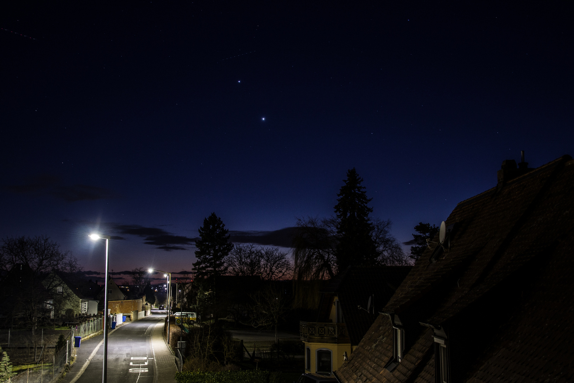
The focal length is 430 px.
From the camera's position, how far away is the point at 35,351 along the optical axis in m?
36.7

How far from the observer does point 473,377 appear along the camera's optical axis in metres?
6.65

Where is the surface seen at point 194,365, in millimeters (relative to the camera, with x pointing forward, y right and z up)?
(26609, -5677, -10668)

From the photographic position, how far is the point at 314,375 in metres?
16.5

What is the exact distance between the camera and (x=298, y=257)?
3978cm

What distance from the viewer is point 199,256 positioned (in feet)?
219

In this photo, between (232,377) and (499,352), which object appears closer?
(499,352)

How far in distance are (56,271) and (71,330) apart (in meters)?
21.3

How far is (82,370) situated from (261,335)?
94.0 feet

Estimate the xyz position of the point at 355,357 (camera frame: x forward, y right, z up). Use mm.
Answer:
(12875, 2051, -4951)

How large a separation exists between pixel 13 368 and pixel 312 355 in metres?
25.4

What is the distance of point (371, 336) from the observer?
1299cm

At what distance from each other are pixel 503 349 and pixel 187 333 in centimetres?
3287

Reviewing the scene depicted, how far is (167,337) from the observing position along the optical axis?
1716 inches

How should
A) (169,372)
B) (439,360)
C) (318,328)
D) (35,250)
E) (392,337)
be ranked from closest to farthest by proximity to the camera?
(439,360) → (392,337) → (318,328) → (169,372) → (35,250)

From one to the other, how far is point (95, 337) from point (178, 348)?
728 inches

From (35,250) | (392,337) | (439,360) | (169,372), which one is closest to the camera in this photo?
(439,360)

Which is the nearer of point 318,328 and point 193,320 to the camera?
point 318,328

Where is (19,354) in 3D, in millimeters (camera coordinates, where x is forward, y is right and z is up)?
(38156, -23611, -14360)

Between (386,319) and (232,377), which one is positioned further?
(232,377)

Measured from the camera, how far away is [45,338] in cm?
4141

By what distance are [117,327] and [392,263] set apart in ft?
120

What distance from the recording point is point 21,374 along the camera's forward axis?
1140 inches
